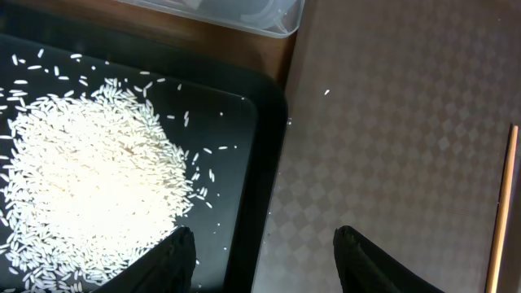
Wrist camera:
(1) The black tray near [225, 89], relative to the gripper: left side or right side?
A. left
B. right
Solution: A
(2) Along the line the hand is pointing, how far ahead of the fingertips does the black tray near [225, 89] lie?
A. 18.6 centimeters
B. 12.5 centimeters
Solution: B
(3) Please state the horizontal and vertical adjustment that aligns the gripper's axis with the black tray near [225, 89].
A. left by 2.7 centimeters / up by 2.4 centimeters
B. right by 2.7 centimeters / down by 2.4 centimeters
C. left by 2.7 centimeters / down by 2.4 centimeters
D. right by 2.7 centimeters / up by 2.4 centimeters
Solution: A
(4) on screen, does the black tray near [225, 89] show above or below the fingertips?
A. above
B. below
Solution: A
